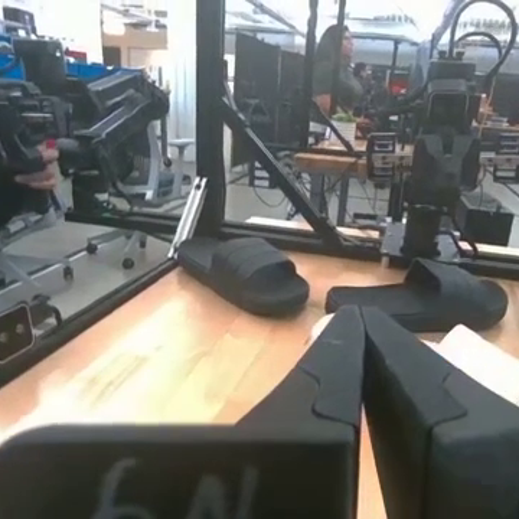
### gripper aperture needed for the black slide at [241, 267]?
[A] 9.5 centimetres
[B] 22.5 centimetres
[C] 14.6 centimetres
A

### How far away from the viewer does the black slide at [241, 267] sit?
[A] 34.1 centimetres
[B] 162.7 centimetres
[C] 57.5 centimetres
[D] 96.7 centimetres
C

